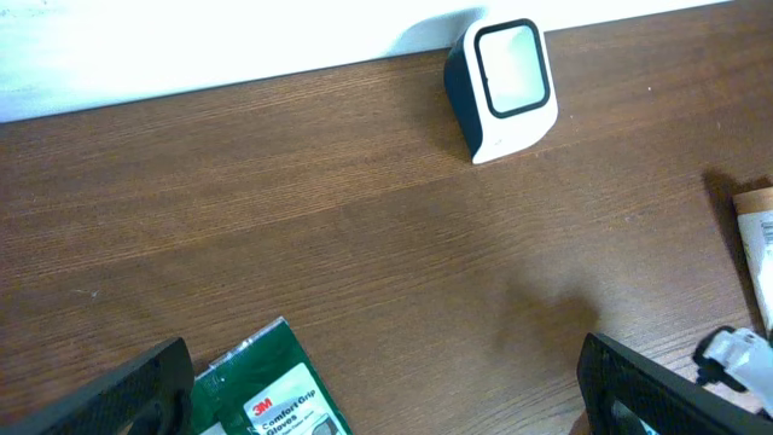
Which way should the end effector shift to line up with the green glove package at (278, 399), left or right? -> I'm going with left.
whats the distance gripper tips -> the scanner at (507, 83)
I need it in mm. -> Close to 340 millimetres.
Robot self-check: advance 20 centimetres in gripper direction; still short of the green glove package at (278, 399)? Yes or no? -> No
